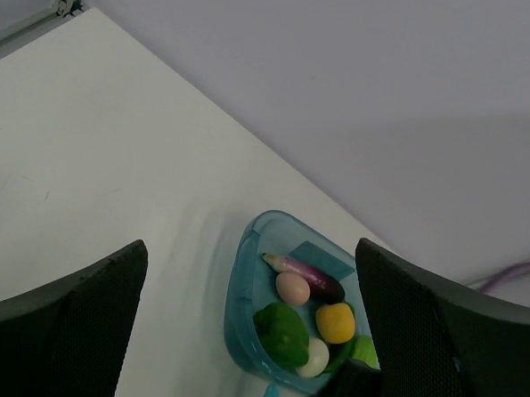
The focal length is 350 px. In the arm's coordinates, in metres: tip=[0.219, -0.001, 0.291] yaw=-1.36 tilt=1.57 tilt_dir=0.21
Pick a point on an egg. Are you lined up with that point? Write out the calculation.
Egg: at (293, 290)
Spot straight below the gripper: (58, 366)
Gap right in the picture ~ 0.291 m
Gap up in the picture ~ 0.147 m
Picture right, in the arm's axes = (cos(yaw), sin(yaw)) = (cos(-1.36), sin(-1.36)) = (0.209, -0.978)
Picture up, in the arm's axes = (-sin(yaw), cos(yaw)) = (0.978, 0.209)
Move = gap right * picture right + gap up * picture up = 0.291 * (0.209, -0.978) + 0.147 * (0.978, 0.209) = (0.205, -0.254) m
Target = tip + move = (0.219, -0.001) + (0.205, -0.254) = (0.424, -0.255) m
Distance to move = sqrt(0.205**2 + (-0.254)**2) = 0.326 m
Lined up (within 0.02 m)? 0.326 >= 0.02, so no
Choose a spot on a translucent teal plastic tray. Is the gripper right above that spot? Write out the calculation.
Translucent teal plastic tray: at (275, 232)
Spot straight below the gripper: (58, 366)
Gap right in the picture ~ 0.240 m
Gap up in the picture ~ 0.223 m
Picture right, in the arm's axes = (cos(yaw), sin(yaw)) = (cos(-1.36), sin(-1.36)) = (0.209, -0.978)
Picture up, in the arm's axes = (-sin(yaw), cos(yaw)) = (0.978, 0.209)
Move = gap right * picture right + gap up * picture up = 0.240 * (0.209, -0.978) + 0.223 * (0.978, 0.209) = (0.268, -0.188) m
Target = tip + move = (0.219, -0.001) + (0.268, -0.188) = (0.487, -0.189) m
Distance to move = sqrt(0.268**2 + (-0.188)**2) = 0.327 m
Lined up (within 0.02 m)? 0.327 >= 0.02, so no
